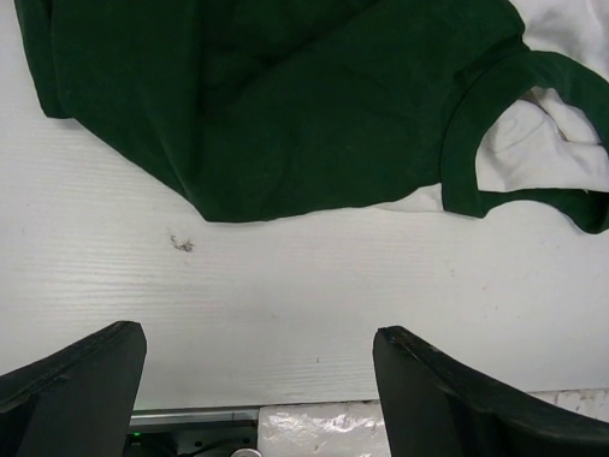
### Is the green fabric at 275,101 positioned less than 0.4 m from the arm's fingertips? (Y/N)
Y.

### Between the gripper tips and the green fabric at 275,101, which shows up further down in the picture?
The gripper tips.

